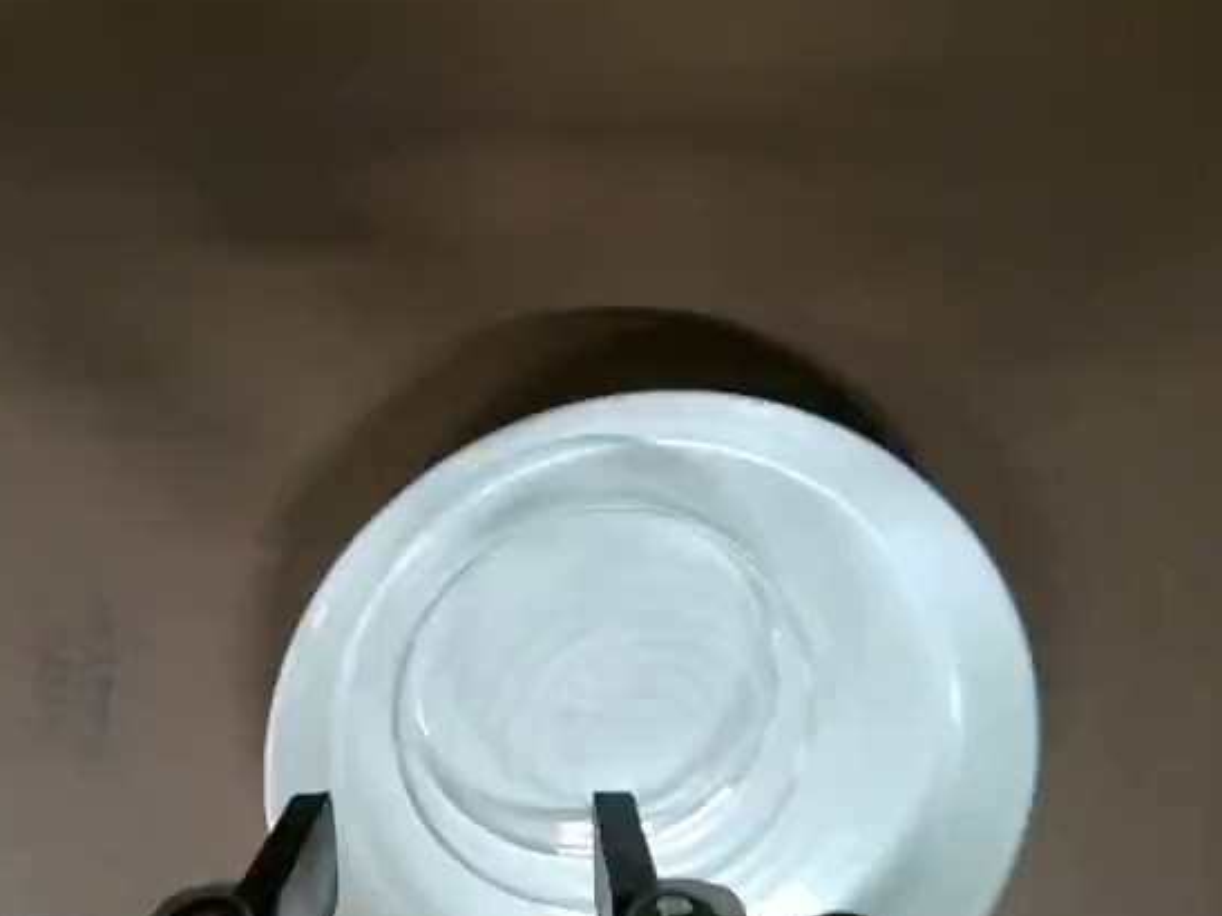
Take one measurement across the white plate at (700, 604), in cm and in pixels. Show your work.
Actual size ≈ 18.4 cm
Opposite edges: (266, 794), (1019, 628)
Apparent size = sqrt((1019 - 266)^2 + (794 - 628)^2) = 771 px
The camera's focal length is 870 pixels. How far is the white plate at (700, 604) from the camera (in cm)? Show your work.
Distance from the camera = focal length * actual size / apparent size = 870 * 18.4 / 771 = 20.8 cm
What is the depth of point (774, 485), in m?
0.203
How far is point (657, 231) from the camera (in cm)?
19.7
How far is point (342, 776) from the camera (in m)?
0.210
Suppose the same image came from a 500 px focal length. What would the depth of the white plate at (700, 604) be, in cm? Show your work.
Distance from the camera = focal length * actual size / apparent size = 500 * 18.4 / 771 = 11.9 cm
